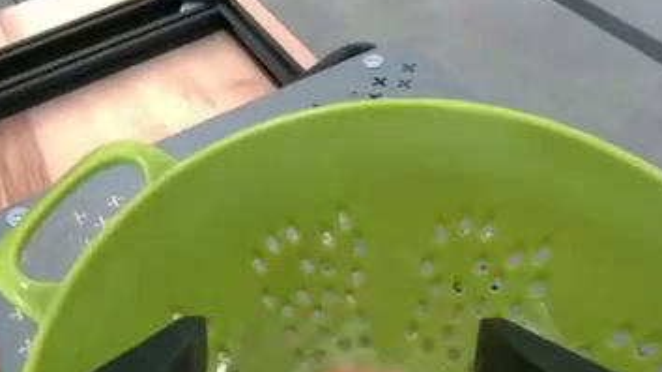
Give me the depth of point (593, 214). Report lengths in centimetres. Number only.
15
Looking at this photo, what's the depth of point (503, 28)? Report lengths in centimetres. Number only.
201
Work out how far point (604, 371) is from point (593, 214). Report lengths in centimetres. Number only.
8
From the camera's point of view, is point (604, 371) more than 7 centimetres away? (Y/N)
Y
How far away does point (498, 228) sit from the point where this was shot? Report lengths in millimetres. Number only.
171
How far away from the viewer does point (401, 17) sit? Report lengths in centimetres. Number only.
210
